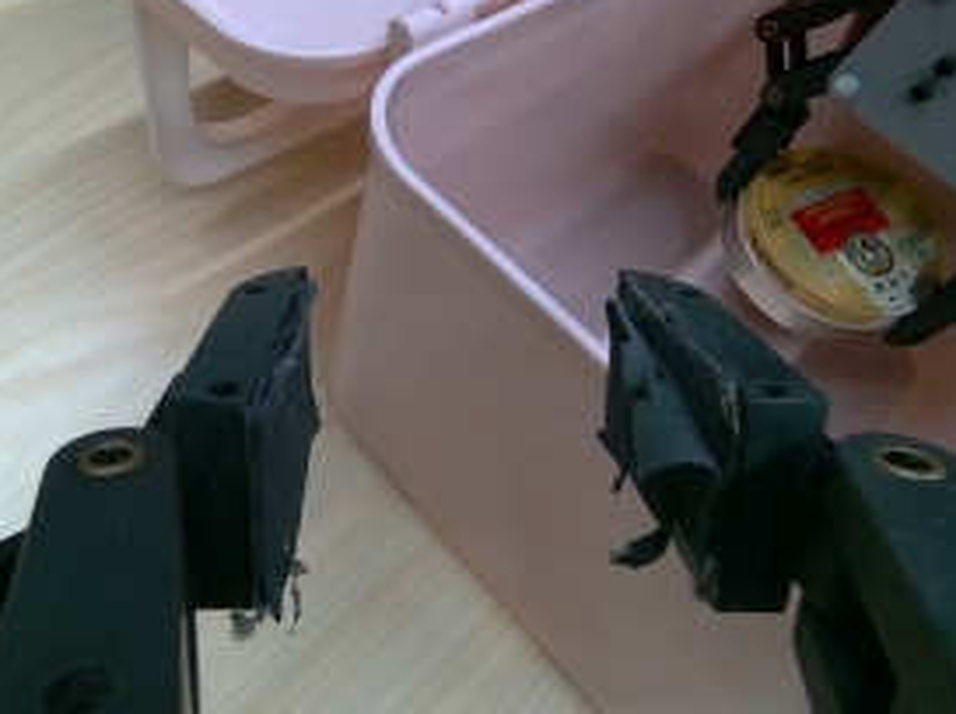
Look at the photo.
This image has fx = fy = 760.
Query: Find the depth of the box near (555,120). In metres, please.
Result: 0.245 metres.
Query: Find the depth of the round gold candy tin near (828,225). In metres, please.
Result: 0.264 metres.
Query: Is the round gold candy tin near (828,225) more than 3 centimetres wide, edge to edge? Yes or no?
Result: Yes.
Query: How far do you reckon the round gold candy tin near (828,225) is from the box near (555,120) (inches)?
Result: 4.2 inches.
